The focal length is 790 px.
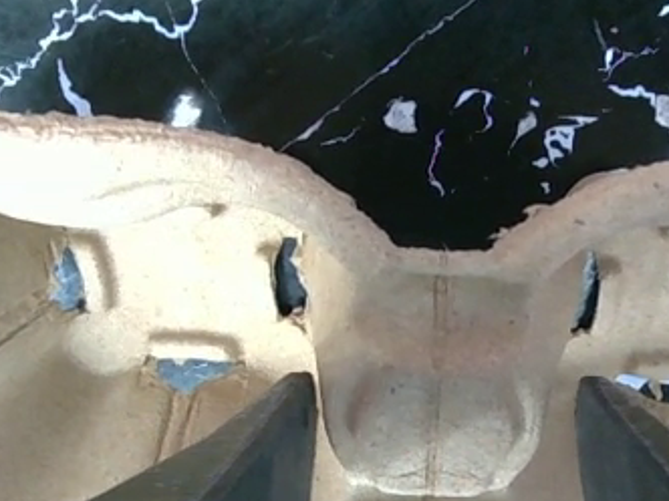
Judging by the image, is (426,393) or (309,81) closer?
(426,393)

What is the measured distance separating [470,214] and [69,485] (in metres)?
0.098

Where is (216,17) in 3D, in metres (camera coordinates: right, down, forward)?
(-0.020, -0.040, 0.143)

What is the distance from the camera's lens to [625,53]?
135 millimetres

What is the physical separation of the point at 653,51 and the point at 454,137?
0.039m

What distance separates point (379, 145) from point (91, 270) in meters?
0.065

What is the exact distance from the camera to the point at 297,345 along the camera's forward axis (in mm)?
173

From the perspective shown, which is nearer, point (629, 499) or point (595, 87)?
point (629, 499)

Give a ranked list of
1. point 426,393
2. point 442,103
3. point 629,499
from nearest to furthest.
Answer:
1. point 629,499
2. point 426,393
3. point 442,103

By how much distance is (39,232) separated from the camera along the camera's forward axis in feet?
0.535

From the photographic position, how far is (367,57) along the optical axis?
14.3cm

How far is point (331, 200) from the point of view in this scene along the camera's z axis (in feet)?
0.368

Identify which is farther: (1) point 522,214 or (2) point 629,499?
(1) point 522,214

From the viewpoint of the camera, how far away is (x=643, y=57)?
0.444 feet

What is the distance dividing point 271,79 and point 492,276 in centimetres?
6.0

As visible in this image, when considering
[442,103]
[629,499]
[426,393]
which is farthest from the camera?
[442,103]

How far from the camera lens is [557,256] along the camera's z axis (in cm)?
10.9

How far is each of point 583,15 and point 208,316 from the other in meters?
0.097

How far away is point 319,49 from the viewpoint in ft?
0.470

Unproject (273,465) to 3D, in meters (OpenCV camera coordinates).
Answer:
(-0.009, 0.031, 0.115)

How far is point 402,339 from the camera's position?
0.396 ft

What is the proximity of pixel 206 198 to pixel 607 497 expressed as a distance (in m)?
0.075

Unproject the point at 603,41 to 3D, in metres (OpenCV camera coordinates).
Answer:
(0.047, -0.037, 0.135)
